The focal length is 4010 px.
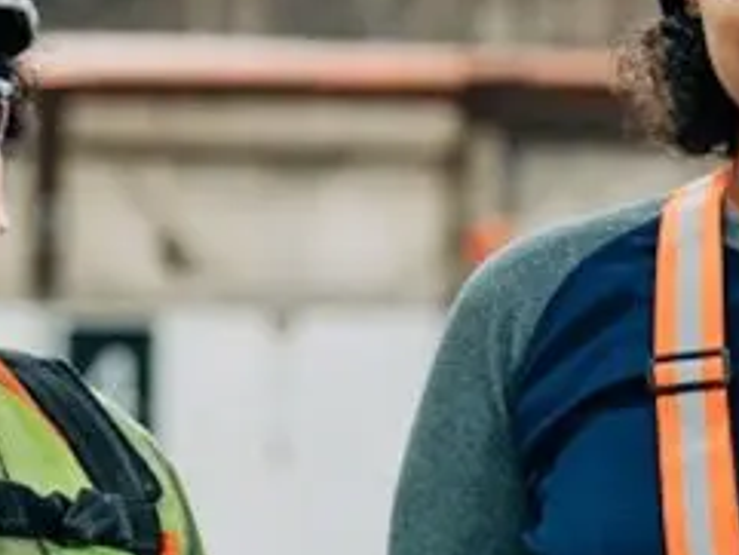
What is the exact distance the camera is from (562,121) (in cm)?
1939

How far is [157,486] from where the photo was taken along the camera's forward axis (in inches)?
88.2

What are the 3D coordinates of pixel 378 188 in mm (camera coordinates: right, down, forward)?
(38, -405, 18541)

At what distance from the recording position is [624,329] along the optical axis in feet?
7.15

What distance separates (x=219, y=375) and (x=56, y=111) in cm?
350

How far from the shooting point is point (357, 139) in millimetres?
18518

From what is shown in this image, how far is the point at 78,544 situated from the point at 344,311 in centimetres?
1443

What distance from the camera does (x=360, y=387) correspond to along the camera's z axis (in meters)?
15.1

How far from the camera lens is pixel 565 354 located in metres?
2.21

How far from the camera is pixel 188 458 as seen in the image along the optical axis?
14.9 m

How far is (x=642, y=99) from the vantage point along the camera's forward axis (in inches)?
93.2

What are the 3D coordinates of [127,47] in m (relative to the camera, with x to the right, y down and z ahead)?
(-1.09, -1.04, 18.31)

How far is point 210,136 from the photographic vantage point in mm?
18434

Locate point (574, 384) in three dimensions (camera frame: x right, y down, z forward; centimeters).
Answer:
(11, 6, 219)

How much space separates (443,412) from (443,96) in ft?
53.6

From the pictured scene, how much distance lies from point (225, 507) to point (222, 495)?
0.05 metres
